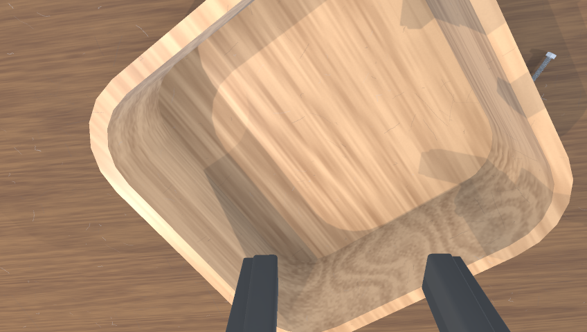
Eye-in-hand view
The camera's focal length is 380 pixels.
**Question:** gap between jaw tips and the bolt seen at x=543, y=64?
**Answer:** 0.177 m

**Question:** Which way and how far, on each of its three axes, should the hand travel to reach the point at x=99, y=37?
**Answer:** 0.129 m left, 0.052 m up and 0.135 m forward

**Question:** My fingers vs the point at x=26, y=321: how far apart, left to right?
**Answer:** 0.241 m left

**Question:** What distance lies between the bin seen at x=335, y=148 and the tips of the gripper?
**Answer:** 0.126 m

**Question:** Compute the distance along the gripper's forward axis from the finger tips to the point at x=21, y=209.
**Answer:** 0.135 m

